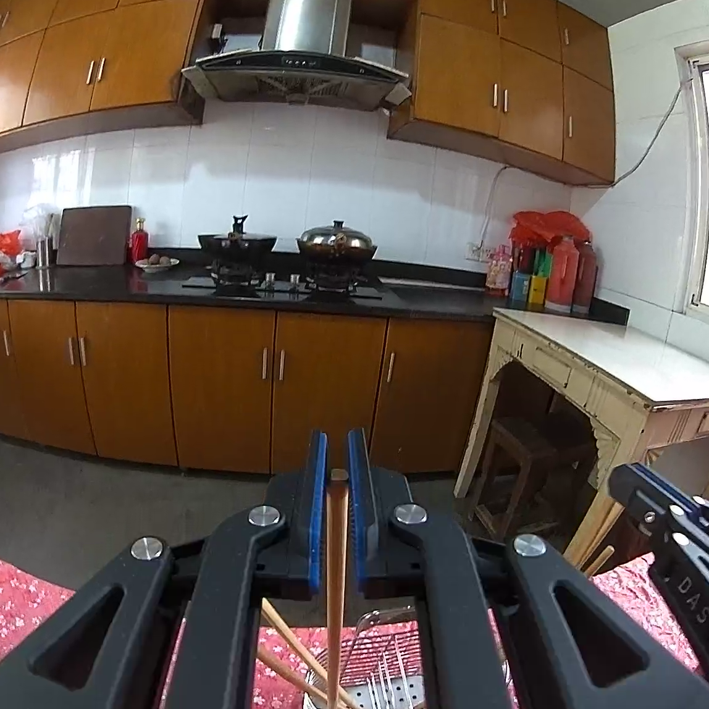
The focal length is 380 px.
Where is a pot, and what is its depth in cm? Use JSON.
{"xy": [334, 243], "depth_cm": 135.6}
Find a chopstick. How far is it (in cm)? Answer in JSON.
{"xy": [272, 617], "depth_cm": 16.5}
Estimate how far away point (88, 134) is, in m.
1.36
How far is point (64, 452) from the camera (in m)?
1.34
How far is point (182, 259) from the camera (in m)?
1.63
